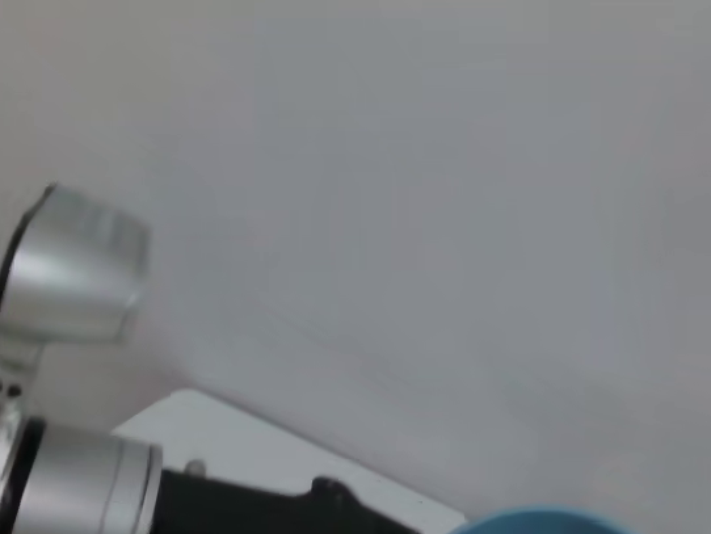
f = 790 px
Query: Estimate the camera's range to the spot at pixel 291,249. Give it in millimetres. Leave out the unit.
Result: 580
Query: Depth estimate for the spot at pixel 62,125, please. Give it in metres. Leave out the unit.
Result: 0.730
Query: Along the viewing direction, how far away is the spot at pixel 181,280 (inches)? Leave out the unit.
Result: 28.3
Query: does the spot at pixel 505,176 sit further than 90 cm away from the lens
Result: no
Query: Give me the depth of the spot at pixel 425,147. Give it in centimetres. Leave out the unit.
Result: 44.5
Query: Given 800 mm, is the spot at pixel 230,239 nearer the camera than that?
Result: yes
